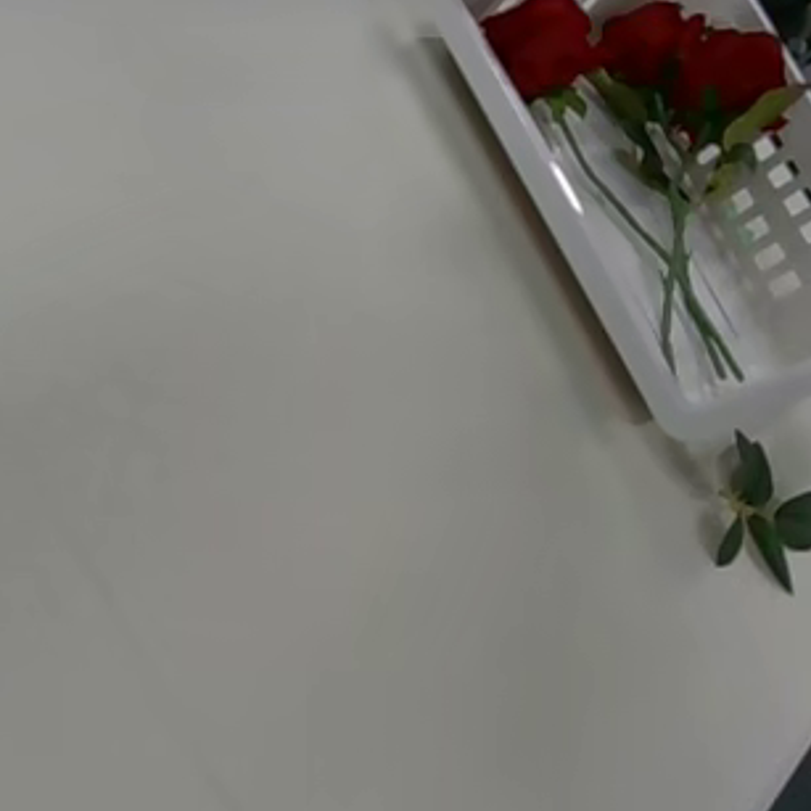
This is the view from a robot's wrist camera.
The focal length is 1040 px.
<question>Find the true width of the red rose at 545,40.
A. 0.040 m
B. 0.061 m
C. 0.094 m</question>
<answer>B. 0.061 m</answer>
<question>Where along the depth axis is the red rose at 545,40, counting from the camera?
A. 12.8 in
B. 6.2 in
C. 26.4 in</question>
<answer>C. 26.4 in</answer>
